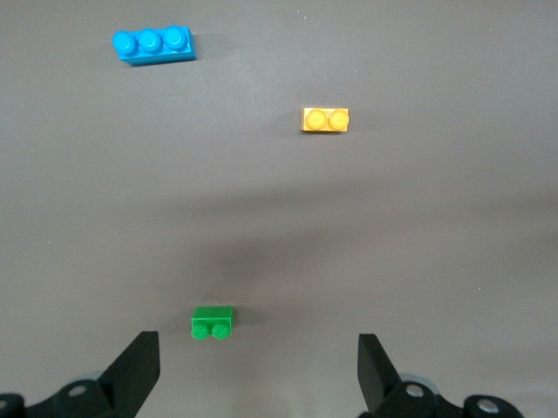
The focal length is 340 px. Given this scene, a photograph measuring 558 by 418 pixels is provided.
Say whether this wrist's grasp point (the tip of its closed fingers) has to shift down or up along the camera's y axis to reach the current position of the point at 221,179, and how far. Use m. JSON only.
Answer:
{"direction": "up", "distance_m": 0.113}

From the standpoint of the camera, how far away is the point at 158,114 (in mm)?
487

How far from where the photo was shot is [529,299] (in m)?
0.610

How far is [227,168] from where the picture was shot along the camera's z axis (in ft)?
1.684

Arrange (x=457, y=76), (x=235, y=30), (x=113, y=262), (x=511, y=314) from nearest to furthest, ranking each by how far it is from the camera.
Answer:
(x=235, y=30) < (x=457, y=76) < (x=113, y=262) < (x=511, y=314)

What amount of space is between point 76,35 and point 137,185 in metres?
0.217

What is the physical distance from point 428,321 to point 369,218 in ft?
0.760

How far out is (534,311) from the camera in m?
0.617

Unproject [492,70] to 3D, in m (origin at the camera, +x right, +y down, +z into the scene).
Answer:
(0.318, -0.214, 0.506)

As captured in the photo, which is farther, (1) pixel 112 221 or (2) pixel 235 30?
(1) pixel 112 221

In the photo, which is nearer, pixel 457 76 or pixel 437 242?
pixel 457 76

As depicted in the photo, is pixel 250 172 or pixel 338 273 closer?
pixel 250 172

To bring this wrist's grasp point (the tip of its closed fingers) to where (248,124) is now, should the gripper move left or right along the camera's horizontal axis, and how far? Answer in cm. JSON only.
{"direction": "left", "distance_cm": 3.9}

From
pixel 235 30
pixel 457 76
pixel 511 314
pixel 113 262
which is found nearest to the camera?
pixel 235 30

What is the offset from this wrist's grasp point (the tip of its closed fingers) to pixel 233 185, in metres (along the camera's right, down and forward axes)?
(-0.064, -0.104, 0.356)

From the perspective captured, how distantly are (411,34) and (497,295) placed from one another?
469 millimetres

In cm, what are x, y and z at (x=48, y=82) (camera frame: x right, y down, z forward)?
(-32.5, -18.2, 46.6)

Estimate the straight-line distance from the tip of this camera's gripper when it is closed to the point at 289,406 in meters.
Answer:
0.558

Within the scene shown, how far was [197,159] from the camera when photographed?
50.7 cm

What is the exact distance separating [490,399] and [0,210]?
2.084ft

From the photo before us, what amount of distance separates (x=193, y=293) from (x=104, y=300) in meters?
0.145

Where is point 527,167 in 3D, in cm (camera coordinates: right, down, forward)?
(40.2, -7.4, 54.6)

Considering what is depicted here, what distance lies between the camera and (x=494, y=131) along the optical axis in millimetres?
529

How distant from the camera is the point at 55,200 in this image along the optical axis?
19.96 inches

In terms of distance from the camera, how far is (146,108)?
0.484m

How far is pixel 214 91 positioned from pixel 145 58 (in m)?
0.097

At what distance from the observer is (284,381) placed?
2.023ft
